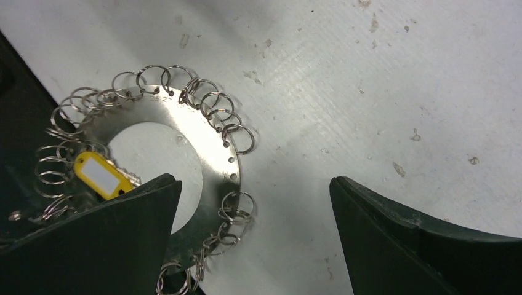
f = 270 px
Would the yellow key remain out ahead of the end effector after it moves 6 centimeters forward? Return a boolean. Answer: false
